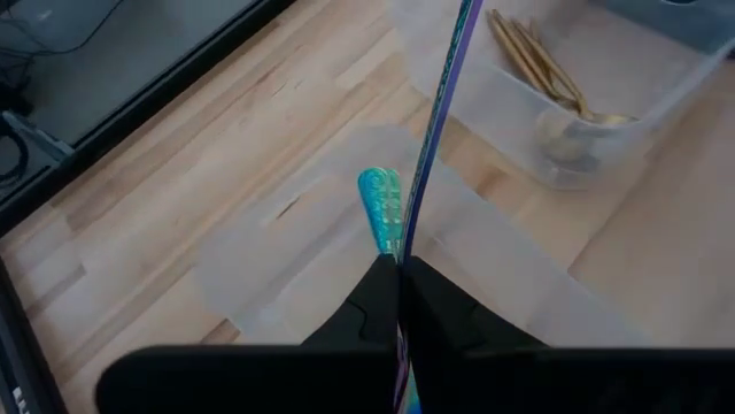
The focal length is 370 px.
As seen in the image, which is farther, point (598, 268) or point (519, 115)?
point (519, 115)

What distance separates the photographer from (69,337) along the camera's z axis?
0.857ft

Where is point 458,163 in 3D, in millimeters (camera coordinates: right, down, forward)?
(66, -35, 278)

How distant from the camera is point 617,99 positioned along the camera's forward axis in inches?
11.07

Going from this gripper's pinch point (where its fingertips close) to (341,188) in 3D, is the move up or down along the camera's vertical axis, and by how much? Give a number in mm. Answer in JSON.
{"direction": "up", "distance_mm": 36}

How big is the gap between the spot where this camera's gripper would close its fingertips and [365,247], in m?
0.15

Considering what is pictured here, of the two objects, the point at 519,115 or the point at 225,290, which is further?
the point at 519,115

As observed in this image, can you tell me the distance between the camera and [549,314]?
21.9 cm

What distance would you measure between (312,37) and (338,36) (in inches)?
1.06

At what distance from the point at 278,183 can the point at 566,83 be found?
0.23 m

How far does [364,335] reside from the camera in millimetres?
61

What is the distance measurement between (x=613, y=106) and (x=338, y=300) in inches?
9.85

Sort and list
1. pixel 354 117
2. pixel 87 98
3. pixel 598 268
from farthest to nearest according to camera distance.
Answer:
1. pixel 87 98
2. pixel 354 117
3. pixel 598 268

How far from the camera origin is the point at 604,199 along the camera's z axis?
9.71 inches

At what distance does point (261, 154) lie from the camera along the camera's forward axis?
31.3 cm

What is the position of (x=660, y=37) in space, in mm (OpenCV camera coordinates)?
(238, -141, 301)

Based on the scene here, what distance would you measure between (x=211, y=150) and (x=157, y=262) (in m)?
0.10

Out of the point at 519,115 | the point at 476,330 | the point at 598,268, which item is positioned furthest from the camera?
the point at 519,115

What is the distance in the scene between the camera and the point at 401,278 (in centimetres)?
8.8

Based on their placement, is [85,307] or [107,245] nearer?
[85,307]

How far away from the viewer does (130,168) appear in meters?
0.33

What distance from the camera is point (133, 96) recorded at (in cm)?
35.7

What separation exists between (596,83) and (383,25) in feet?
0.66

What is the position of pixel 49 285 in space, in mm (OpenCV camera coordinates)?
(-247, 58, 284)

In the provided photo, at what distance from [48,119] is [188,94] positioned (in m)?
0.13

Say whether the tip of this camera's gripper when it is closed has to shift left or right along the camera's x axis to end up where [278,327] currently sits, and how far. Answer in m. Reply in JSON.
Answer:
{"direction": "left", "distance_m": 0.069}

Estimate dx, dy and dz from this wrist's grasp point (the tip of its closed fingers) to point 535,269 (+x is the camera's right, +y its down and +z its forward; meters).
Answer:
(0.094, 0.018, 0.123)
